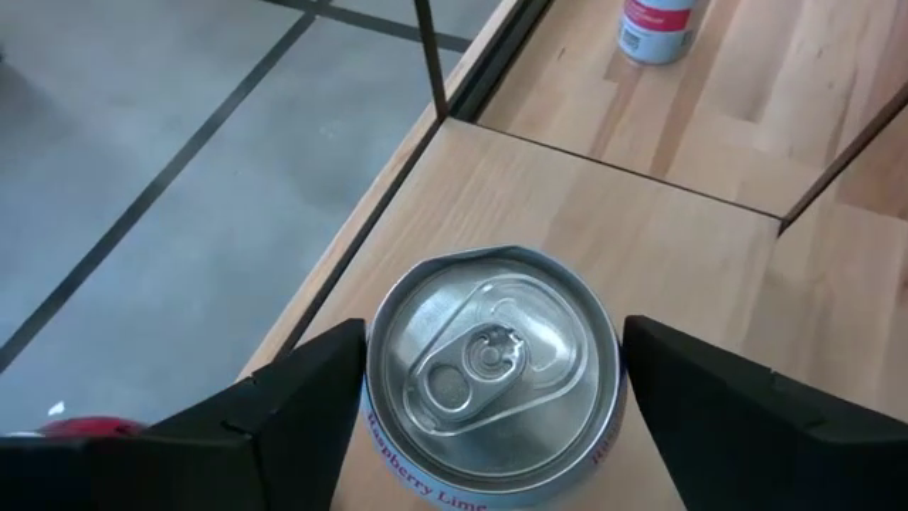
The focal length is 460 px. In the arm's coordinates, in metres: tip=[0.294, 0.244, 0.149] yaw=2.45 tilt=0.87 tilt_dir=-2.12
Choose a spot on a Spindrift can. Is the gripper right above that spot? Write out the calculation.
Spindrift can: pixel (493, 389)
Where the gripper would land: (499, 339)
Gap right in the image ≈ -0.001 m
Gap up in the image ≈ -0.013 m
Image right, in the arm's axes = (cos(yaw), sin(yaw)) = (cos(2.45), sin(2.45)) = (-0.770, 0.638)
Image up, in the arm's axes = (-sin(yaw), cos(yaw)) = (-0.638, -0.770)
Move = gap right × image right + gap up × image up = -0.001 × (-0.770, 0.638) + (-0.013) × (-0.638, -0.770) = (0.009, 0.009) m
Goal = tip + move = (0.294, 0.244) + (0.009, 0.009) = (0.303, 0.253) m
Length of the move = √(0.009² + 0.009²) = 0.013 m
Lined up (within 0.02 m)? 0.013 < 0.02, so yes
